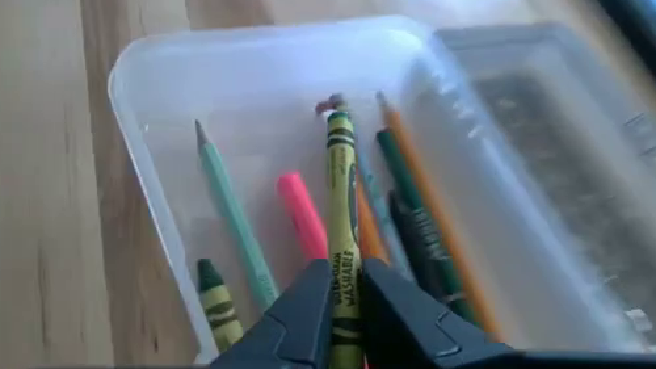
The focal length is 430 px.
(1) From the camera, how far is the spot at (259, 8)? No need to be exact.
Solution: From the lens, the spot at (259, 8) is about 9 inches away.
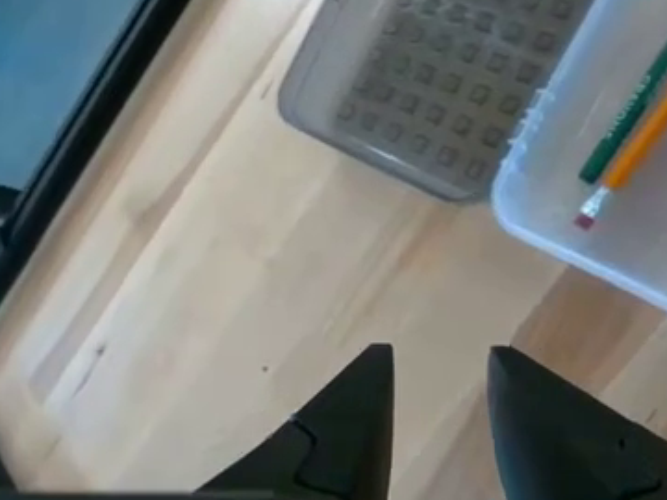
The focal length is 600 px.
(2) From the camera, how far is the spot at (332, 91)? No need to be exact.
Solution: From the lens, the spot at (332, 91) is about 13 inches away.
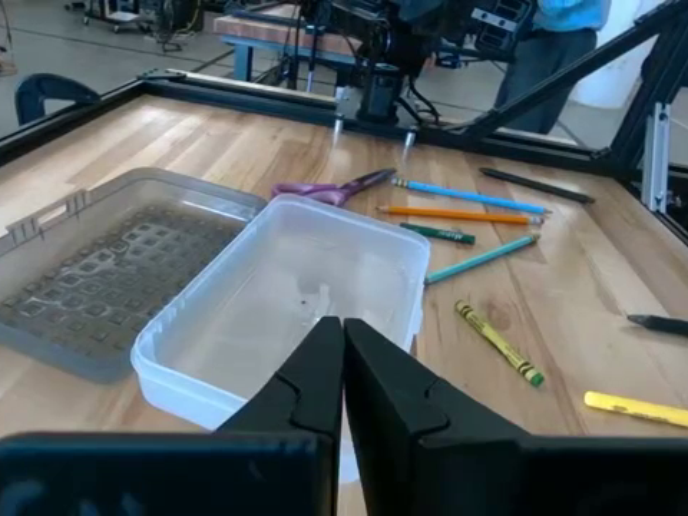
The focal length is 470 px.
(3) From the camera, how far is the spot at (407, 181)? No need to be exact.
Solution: From the lens, the spot at (407, 181) is about 22 inches away.
